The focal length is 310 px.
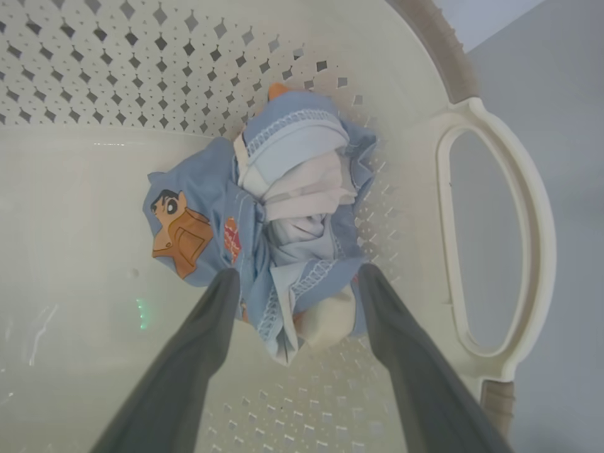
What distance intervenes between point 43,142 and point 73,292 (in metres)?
0.086

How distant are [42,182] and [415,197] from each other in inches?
8.14

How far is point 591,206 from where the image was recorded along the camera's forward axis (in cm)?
37.5

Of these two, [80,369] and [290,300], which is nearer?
[290,300]

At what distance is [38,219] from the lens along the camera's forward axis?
17.5cm

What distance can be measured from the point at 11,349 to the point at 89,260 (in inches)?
2.40

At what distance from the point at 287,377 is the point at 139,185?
6.15 inches

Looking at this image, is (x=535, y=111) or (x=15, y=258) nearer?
(x=15, y=258)

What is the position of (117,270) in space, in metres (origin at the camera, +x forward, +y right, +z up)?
(0.191, -0.113, -0.027)

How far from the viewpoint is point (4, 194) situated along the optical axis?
163 mm

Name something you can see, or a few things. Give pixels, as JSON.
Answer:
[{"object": "clothes", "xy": [283, 189]}]

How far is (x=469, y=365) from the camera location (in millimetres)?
144

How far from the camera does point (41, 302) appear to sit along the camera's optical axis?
0.580ft

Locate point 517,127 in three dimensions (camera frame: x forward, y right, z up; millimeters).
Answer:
(340, 245, 112)

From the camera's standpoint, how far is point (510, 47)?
0.356m

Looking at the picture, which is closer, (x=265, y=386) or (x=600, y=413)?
(x=265, y=386)

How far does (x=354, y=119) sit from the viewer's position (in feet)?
0.515

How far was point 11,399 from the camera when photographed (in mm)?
165
